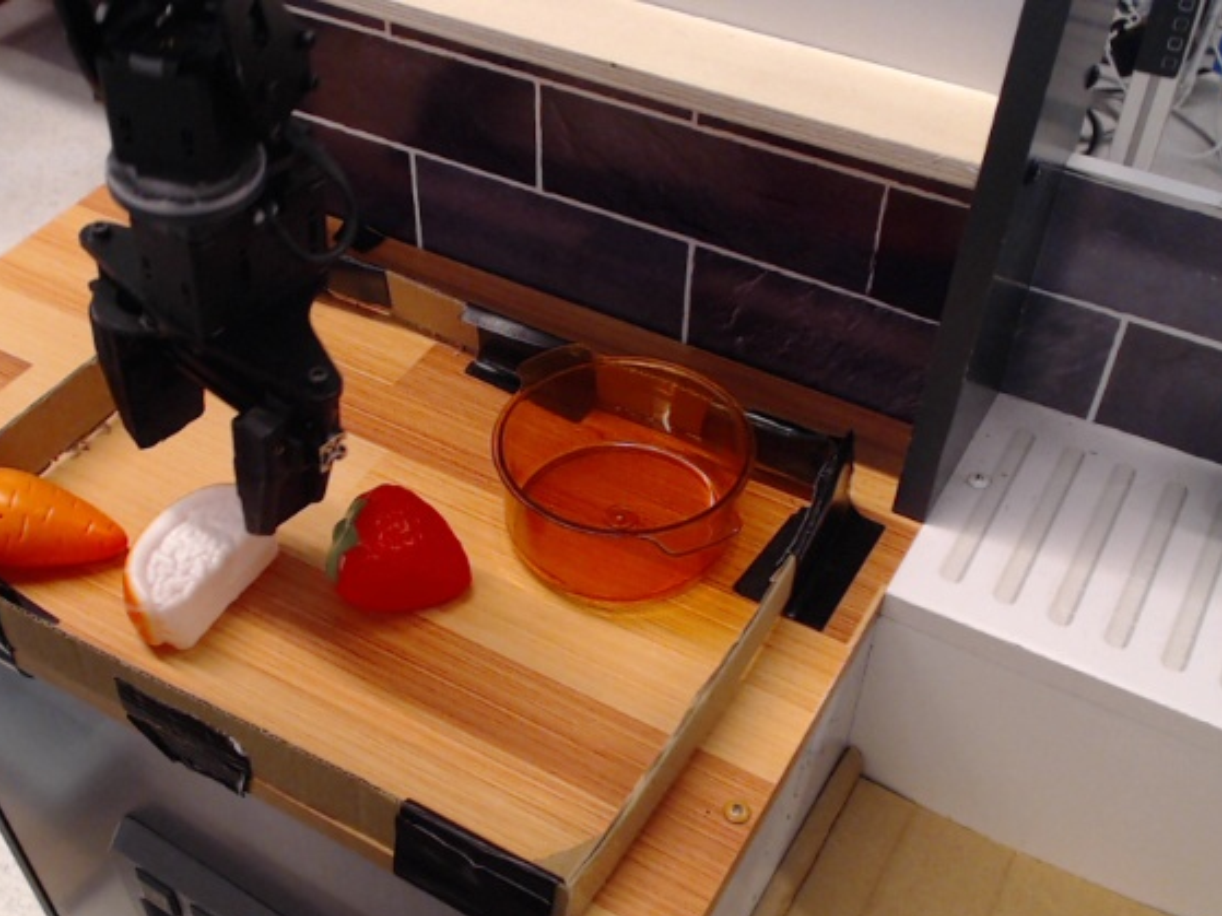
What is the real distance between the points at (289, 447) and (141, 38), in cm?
11.2
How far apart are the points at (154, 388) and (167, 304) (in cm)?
5.5
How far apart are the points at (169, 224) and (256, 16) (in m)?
0.06
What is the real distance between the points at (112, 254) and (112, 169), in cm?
5.3
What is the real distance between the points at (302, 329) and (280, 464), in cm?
3.8
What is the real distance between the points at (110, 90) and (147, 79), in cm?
1.2
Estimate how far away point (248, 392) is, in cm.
37.3
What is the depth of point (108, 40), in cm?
30.9
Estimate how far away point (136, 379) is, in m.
0.40
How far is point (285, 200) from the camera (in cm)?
35.2
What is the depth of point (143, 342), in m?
0.40
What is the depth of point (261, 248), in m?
0.35
